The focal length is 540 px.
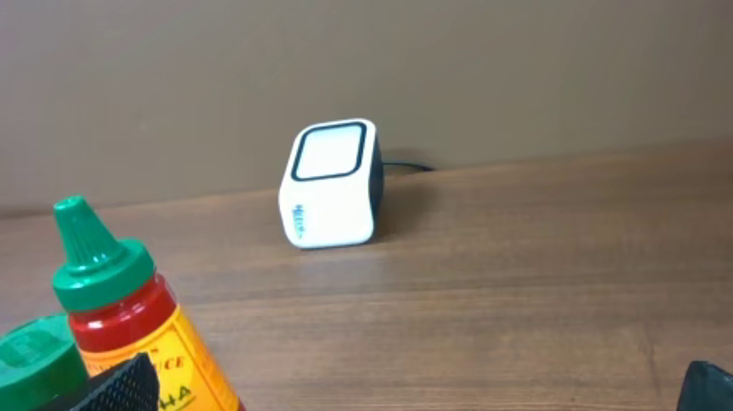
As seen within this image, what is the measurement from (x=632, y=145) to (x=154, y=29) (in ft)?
1.810

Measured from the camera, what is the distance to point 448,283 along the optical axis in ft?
1.427

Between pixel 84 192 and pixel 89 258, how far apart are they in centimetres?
60.0

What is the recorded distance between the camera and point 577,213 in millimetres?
481

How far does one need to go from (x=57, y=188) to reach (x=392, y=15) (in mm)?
529

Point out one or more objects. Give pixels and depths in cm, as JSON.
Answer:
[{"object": "scanner", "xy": [334, 185], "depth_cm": 51.0}]

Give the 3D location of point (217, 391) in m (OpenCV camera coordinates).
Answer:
(-0.072, 0.091, 0.274)

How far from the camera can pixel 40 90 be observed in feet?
2.307

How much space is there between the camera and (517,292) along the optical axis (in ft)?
1.332

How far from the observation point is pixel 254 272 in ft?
1.718

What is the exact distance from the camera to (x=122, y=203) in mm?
767

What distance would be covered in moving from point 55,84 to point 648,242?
27.24 inches

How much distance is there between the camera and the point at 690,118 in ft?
1.769

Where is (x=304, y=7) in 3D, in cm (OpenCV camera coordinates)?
(-6.5, -21.1, 57.7)

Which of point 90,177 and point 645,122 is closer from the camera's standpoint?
point 645,122

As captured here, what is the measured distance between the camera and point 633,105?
547mm

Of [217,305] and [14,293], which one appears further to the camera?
[14,293]

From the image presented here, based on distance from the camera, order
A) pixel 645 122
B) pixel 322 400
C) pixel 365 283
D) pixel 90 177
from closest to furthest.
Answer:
pixel 322 400
pixel 365 283
pixel 645 122
pixel 90 177
